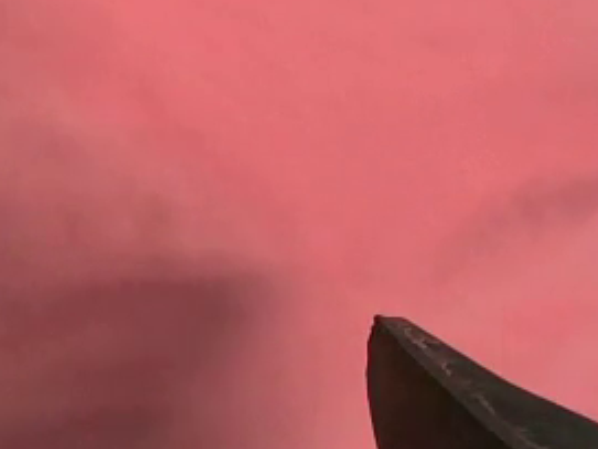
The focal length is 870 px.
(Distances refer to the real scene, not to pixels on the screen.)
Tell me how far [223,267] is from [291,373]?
1.53 inches

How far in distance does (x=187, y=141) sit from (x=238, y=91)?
0.018 meters

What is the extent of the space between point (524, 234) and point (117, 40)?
14.6 centimetres

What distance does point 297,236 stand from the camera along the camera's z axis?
23.5cm

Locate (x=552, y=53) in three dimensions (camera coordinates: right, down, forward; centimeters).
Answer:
(7.3, -5.0, 26.7)

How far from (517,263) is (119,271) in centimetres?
13.3

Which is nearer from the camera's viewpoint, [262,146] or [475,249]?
[262,146]

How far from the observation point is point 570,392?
0.305 meters

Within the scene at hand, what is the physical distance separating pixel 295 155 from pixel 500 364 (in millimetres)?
106

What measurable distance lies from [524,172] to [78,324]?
144mm

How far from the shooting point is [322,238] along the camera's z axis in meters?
0.240

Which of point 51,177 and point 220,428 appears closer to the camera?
point 51,177

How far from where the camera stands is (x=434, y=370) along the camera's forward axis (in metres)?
0.118

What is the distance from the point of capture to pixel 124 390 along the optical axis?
0.213 meters

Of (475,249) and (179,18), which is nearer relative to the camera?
(179,18)

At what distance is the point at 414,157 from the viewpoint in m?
0.249

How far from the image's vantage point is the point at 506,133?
0.870 ft

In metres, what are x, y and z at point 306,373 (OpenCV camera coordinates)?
(0.002, 0.041, 0.243)

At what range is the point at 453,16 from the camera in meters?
0.243

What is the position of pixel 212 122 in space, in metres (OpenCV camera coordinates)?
(-0.021, -0.025, 0.211)

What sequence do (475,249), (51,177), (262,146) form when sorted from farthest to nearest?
(475,249) > (262,146) > (51,177)

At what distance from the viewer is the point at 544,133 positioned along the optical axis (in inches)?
10.77

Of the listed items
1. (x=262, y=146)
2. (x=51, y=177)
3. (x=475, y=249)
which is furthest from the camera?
(x=475, y=249)
